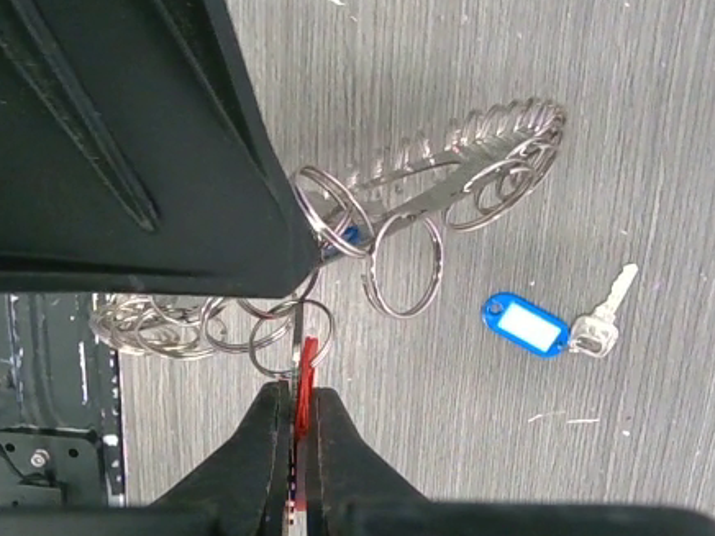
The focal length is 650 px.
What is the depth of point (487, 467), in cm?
37.4
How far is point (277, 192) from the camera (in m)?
0.11
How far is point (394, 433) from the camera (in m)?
0.37
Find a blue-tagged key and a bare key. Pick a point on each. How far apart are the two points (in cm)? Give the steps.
Blue-tagged key: at (535, 330), depth ≈ 34.3 cm
Bare key: at (592, 335), depth ≈ 34.3 cm
Difference in the image plane ≈ 3.1 cm
Depth difference = 34.3 − 34.3 = 0.0 cm
Straight-line distance = √(difference in the image plane² + depth difference²) = √(3.1² + 0.0²) = 3.1 cm
